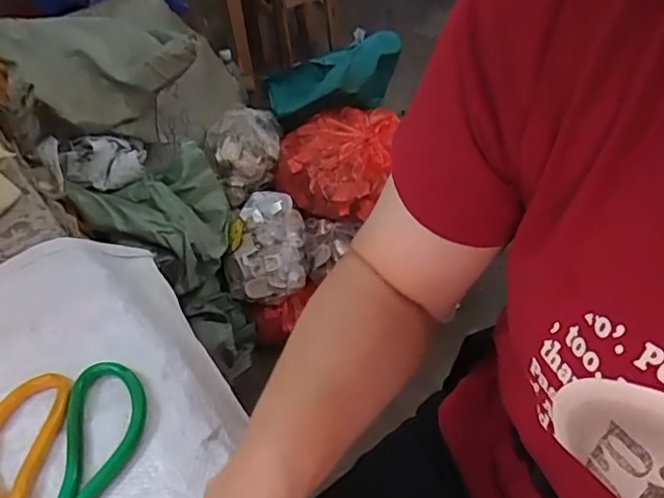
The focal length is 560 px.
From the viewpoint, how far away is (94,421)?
0.37 metres

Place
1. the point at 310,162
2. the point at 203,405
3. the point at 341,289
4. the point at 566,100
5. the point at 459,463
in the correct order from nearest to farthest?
the point at 566,100, the point at 341,289, the point at 203,405, the point at 459,463, the point at 310,162

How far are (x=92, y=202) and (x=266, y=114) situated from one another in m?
0.50

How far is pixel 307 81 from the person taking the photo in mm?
1338

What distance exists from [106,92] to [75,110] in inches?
2.78

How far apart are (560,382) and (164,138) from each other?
110.4 centimetres

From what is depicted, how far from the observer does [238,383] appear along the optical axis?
1193mm

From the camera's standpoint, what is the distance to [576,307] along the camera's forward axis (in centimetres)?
23.7

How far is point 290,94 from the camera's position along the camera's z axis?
135.0cm

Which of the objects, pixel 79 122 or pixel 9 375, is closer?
pixel 9 375

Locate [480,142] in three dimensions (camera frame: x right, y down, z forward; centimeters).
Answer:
(6.7, -4.8, 25.3)

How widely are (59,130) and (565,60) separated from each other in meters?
1.03

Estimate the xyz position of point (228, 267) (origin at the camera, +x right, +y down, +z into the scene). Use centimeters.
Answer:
(-21.7, 3.8, 117.6)

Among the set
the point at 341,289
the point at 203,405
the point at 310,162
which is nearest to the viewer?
the point at 341,289

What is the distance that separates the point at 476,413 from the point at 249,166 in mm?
927

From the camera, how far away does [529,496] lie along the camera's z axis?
1.180ft

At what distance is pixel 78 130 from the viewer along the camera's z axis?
3.497 ft

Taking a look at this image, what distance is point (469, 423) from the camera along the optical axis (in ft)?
1.44

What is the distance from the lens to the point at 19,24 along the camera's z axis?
1.05 m

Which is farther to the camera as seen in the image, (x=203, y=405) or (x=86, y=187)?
(x=86, y=187)

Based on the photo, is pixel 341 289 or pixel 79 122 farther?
pixel 79 122

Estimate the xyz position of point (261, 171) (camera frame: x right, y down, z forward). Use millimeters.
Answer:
(-160, -175, 1267)

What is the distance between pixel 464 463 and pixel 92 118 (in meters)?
0.95
